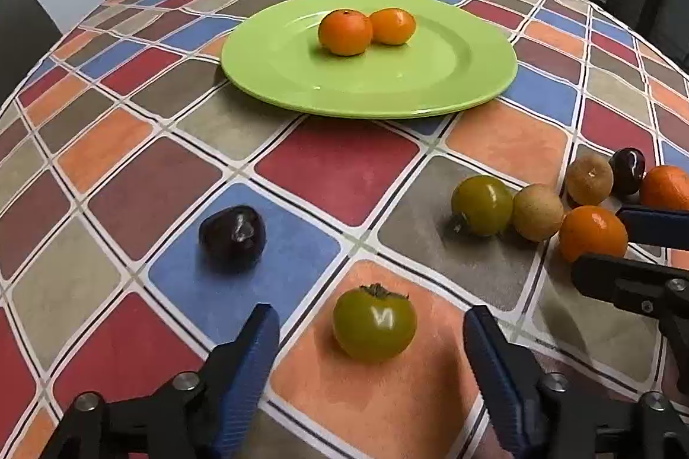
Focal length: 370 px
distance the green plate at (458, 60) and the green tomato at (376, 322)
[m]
0.217
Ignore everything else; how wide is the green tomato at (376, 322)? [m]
0.027
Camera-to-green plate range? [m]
0.253
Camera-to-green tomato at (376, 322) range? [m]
0.112
